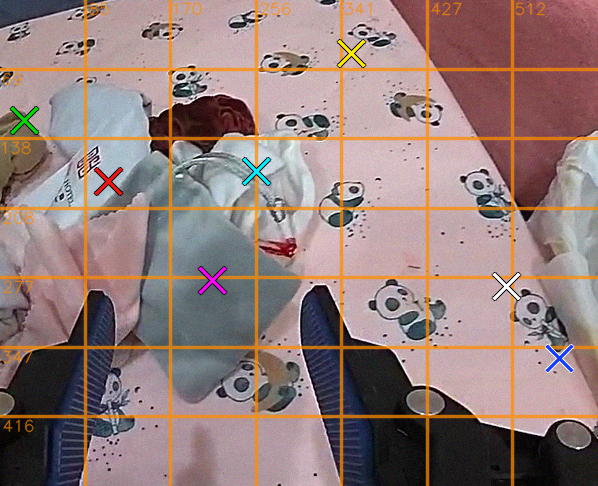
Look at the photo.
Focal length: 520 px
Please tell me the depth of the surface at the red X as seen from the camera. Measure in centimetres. 23.0 centimeters
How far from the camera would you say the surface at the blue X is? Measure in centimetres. 22.3 centimeters
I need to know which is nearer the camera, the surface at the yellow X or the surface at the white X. The surface at the white X
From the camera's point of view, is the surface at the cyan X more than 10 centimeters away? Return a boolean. True
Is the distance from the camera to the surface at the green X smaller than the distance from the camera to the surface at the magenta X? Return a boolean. False
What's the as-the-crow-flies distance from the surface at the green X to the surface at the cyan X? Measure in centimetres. 17.0 centimeters
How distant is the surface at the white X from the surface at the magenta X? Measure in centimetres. 14.4 centimeters
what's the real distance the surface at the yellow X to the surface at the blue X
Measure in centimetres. 25.0 centimeters
